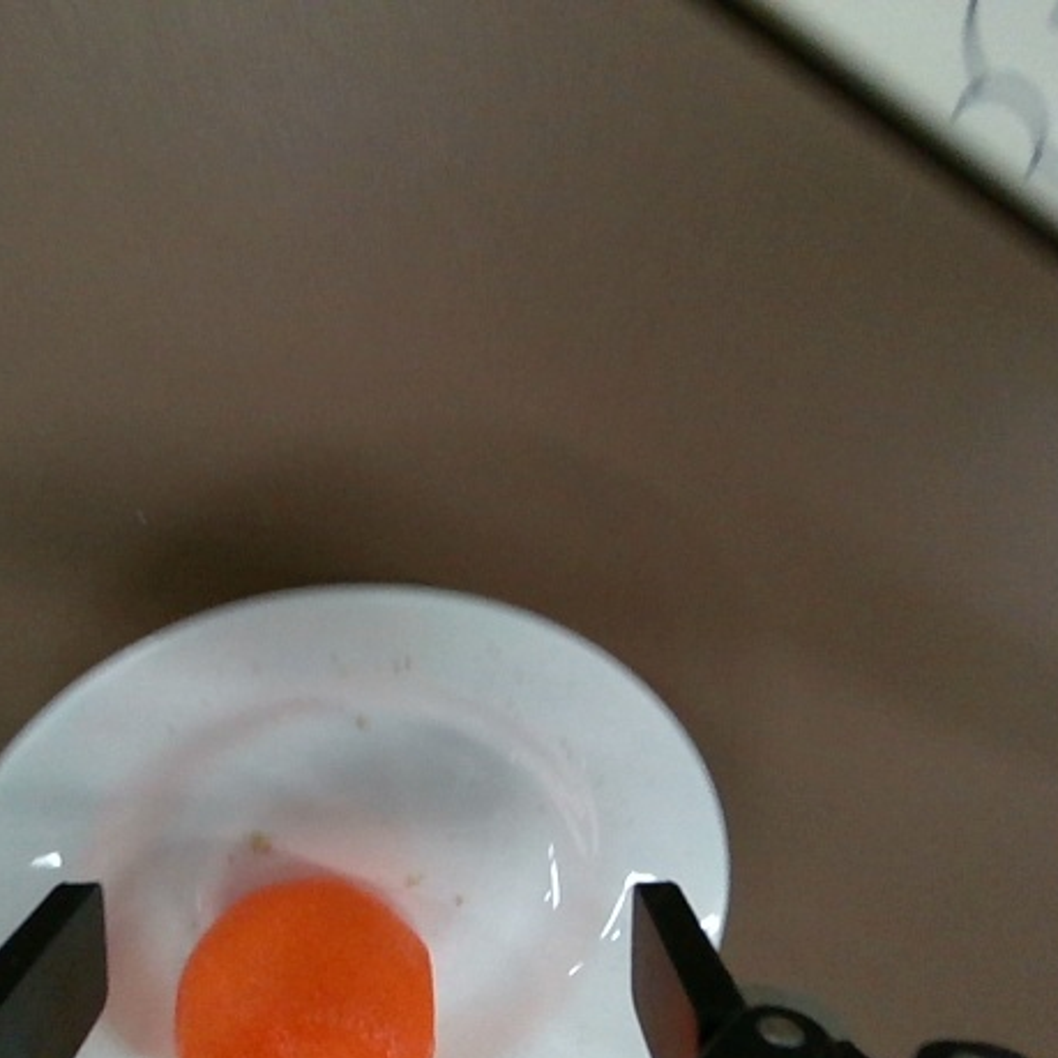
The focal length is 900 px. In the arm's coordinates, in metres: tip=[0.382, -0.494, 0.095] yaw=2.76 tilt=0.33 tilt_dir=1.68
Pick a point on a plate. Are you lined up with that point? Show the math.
Plate: pixel (602, 750)
Where the gripper would land: (335, 665)
Offset right in the picture: about 0.073 m
Offset up in the picture: about -0.027 m
Picture right, in the arm's axes = (cos(yaw), sin(yaw)) = (cos(2.76), sin(2.76)) = (-0.928, 0.372)
Picture up, in the arm's axes = (-sin(yaw), cos(yaw)) = (-0.372, -0.928)
Move = offset right * picture right + offset up * picture up = 0.073 * (-0.928, 0.372) + (-0.027) * (-0.372, -0.928) = (-0.058, 0.052) m
New position = tip + move = (0.382, -0.494) + (-0.058, 0.052) = (0.324, -0.442) m
Length of the move = sqrt((-0.058)^2 + 0.052^2) = 0.078 m
Lined up (within 0.02 m)? 0.078 >= 0.02, so no
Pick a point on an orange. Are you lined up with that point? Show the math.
Orange: pixel (305, 994)
Where the gripper would land: (335, 665)
Offset right in the picture: about -0.015 m
Offset up in the picture: about -0.072 m
Picture right, in the arm's axes = (cos(yaw), sin(yaw)) = (cos(2.76), sin(2.76)) = (-0.928, 0.372)
Picture up, in the arm's axes = (-sin(yaw), cos(yaw)) = (-0.372, -0.928)
Move = offset right * picture right + offset up * picture up = -0.015 * (-0.928, 0.372) + (-0.072) * (-0.372, -0.928) = (0.041, 0.061) m
New position = tip + move = (0.382, -0.494) + (0.041, 0.061) = (0.423, -0.433) m
Length of the move = sqrt(0.041^2 + 0.061^2) = 0.073 m
Lined up (within 0.02 m)? 0.073 >= 0.02, so no
